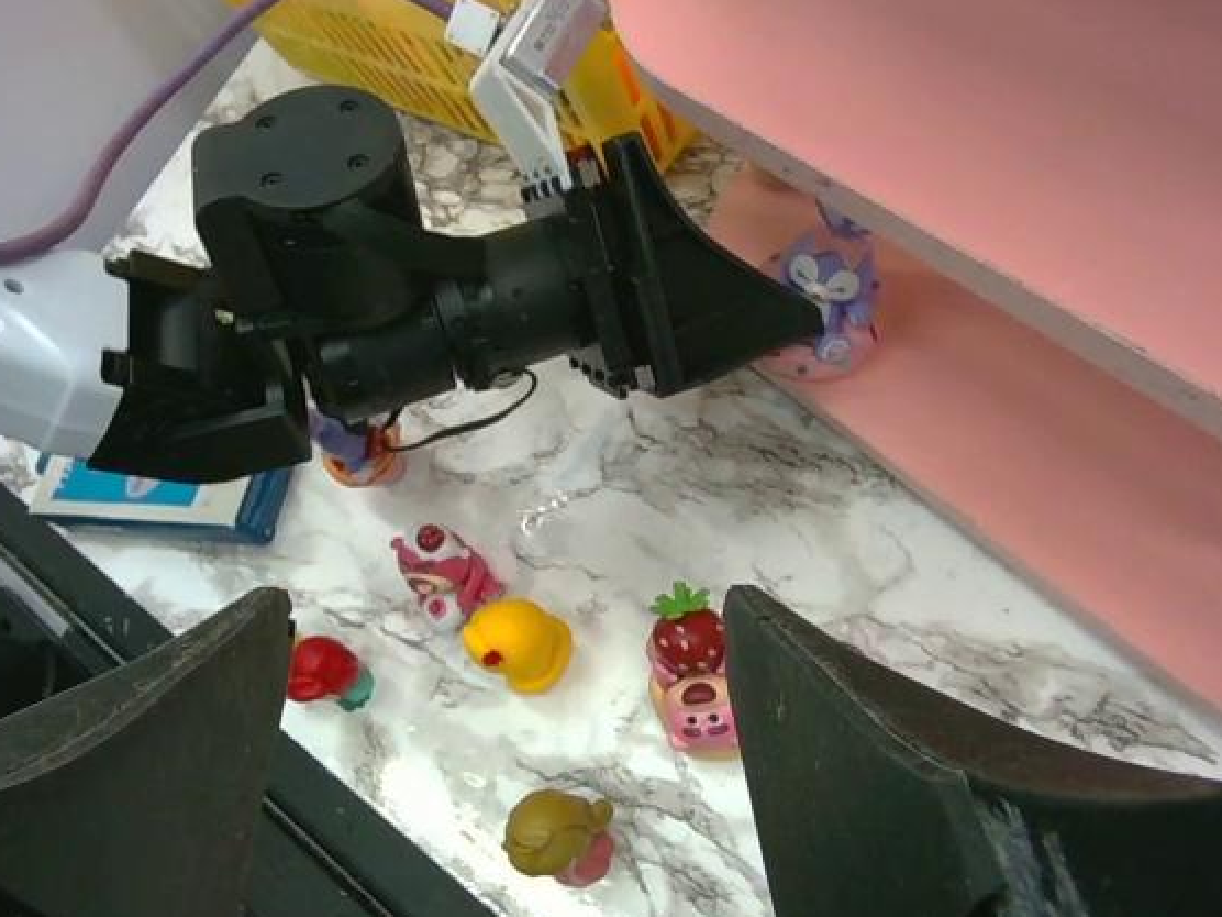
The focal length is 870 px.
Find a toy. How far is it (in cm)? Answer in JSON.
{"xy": [557, 830], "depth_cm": 34.4}
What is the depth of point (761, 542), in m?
0.408
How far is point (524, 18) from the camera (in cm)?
30.2
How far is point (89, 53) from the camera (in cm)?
69.6
